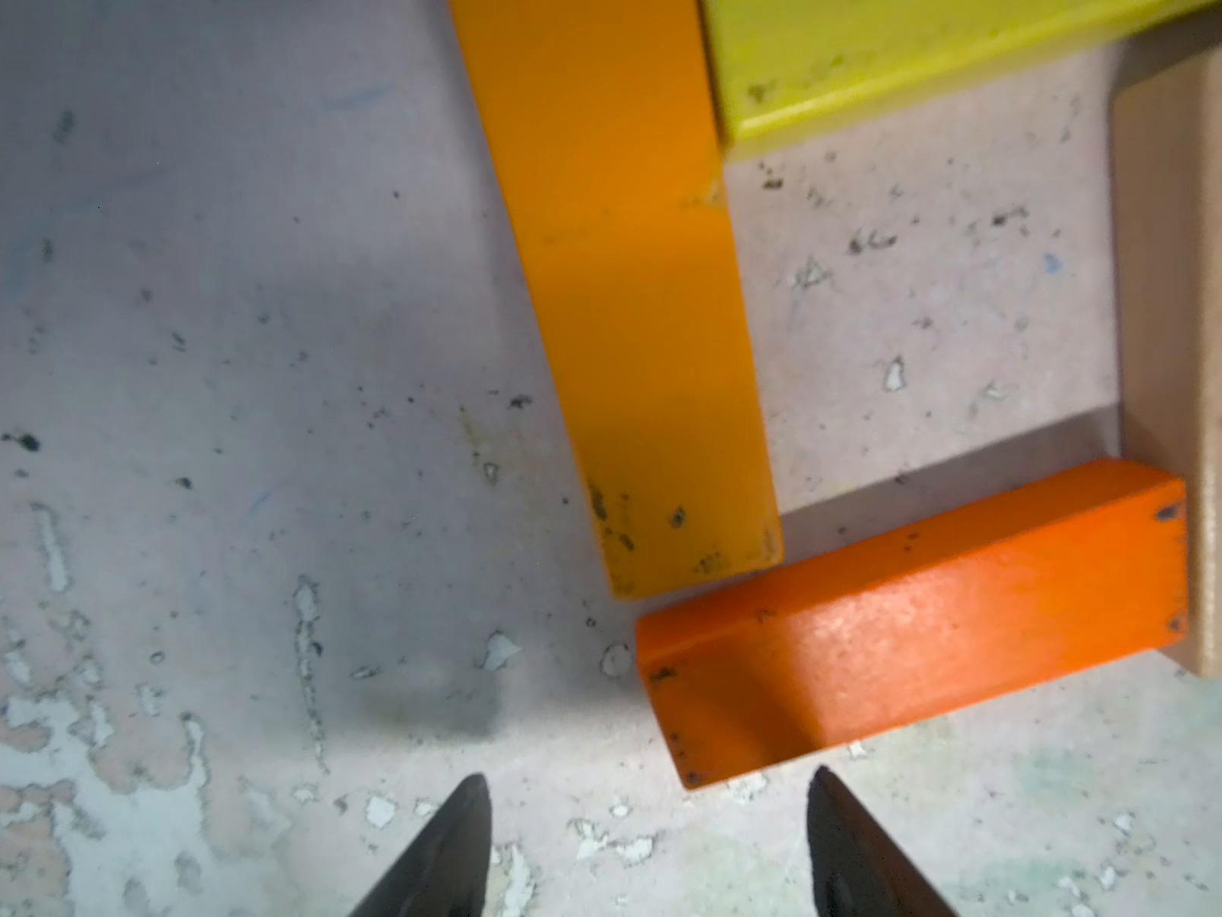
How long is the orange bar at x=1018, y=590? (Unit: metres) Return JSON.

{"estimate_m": 0.089}

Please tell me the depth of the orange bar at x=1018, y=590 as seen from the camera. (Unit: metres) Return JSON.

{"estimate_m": 0.084}

